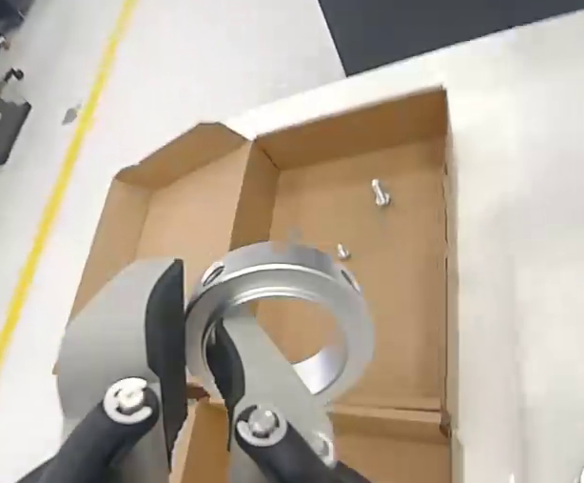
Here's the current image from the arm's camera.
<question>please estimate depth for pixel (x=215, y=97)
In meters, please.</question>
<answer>About 2.022 meters.</answer>
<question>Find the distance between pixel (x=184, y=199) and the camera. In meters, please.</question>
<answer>About 0.615 meters.</answer>
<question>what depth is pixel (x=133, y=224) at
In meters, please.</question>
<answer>About 0.659 meters.</answer>
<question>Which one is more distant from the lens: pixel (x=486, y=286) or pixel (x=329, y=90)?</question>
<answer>Pixel (x=329, y=90).</answer>
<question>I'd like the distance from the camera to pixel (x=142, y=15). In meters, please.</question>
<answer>About 2.747 meters.</answer>
